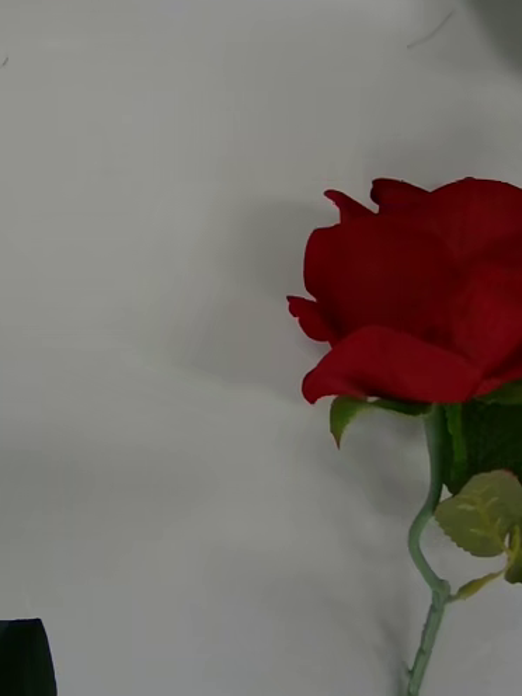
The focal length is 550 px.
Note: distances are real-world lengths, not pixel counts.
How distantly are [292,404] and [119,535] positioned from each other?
0.091m

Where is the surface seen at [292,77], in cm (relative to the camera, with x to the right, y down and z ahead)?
(1.0, -8.7, 17.8)

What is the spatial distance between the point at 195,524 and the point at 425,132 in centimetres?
17.0

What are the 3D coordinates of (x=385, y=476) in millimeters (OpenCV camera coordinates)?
(49, 51, 215)

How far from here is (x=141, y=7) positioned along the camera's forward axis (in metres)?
0.175

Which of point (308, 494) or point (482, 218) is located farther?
point (308, 494)

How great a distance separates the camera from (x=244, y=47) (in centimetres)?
17.6

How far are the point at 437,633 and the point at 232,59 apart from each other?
9.42 inches

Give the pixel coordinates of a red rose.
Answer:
(444, 292)

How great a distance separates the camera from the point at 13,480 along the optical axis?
8.70 inches

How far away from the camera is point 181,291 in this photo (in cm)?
19.9

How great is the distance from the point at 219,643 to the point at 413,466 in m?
0.117

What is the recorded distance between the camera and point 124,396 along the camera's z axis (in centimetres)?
21.0

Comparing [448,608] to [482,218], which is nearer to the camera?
[482,218]

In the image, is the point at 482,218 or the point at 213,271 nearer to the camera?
the point at 482,218

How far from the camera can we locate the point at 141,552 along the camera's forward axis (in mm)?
228

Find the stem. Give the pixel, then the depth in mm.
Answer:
(423, 670), 239 mm

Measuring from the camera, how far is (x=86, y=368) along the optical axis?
0.681 ft

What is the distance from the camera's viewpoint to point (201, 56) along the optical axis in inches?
7.00
